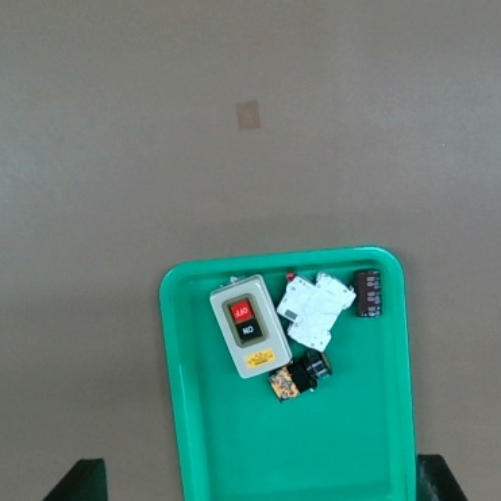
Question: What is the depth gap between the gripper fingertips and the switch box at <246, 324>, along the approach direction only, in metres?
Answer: 0.380

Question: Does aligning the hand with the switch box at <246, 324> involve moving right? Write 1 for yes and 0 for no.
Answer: 0

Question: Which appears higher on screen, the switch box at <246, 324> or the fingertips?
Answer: the switch box at <246, 324>

